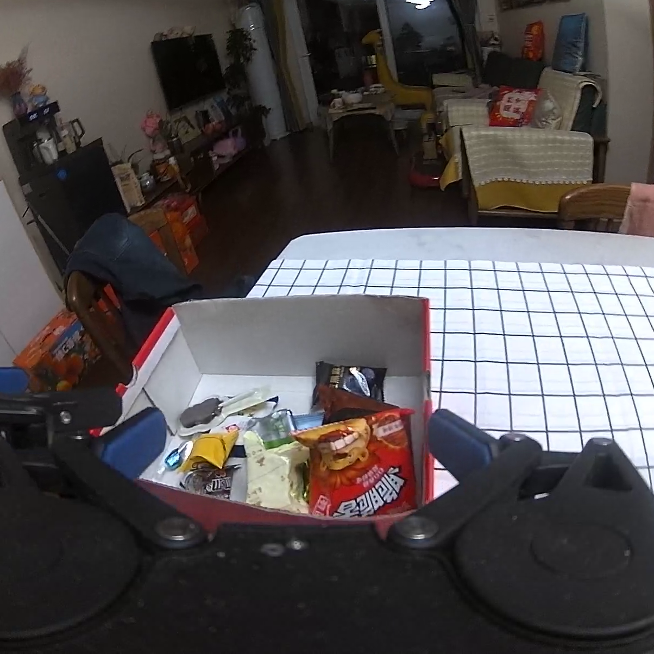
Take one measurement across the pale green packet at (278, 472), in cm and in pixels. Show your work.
Real size ~ 4.5 cm
Edge pixels: (246, 472), (303, 472)
Size in pixels = 303 - 246 = 57 px
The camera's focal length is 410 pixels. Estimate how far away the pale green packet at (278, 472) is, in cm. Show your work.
Depth = focal length * real size / size in pixels = 410 * 4.5 / 57 = 32.4 cm
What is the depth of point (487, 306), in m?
0.501
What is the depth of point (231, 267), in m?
2.258
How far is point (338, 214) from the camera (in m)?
2.492
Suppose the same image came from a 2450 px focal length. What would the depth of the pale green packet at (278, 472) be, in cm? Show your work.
Depth = focal length * real size / size in pixels = 2450 * 4.5 / 57 = 193.4 cm
